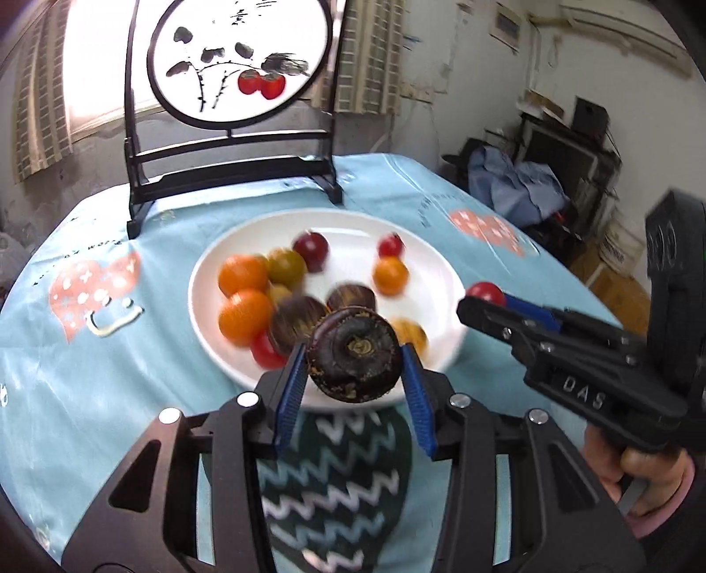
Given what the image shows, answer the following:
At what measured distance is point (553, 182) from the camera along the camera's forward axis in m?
0.965

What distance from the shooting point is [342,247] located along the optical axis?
32.1 cm

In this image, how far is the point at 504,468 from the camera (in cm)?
14.1

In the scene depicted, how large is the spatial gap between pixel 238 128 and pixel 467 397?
17.64 inches

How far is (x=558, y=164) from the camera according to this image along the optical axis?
991 mm

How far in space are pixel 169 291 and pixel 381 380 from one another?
9.53 inches

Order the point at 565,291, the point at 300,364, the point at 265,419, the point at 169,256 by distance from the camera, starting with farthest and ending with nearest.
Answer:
the point at 565,291 → the point at 169,256 → the point at 300,364 → the point at 265,419

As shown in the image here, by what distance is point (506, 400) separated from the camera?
18.9 cm

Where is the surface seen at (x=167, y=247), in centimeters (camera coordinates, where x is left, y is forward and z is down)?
(23.4, 28.4, -4.1)

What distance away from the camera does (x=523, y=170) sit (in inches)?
40.84

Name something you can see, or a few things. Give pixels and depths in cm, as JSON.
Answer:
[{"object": "white plate", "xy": [212, 282], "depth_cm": 22.6}]

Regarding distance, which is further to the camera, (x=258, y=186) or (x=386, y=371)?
(x=258, y=186)

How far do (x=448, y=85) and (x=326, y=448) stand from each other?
4.763 ft

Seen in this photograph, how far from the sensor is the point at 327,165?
1.453ft

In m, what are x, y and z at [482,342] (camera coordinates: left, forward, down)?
(-0.126, 0.239, 0.061)

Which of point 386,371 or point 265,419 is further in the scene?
point 386,371

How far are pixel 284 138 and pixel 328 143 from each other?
0.075 metres

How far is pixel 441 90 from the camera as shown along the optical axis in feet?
3.377
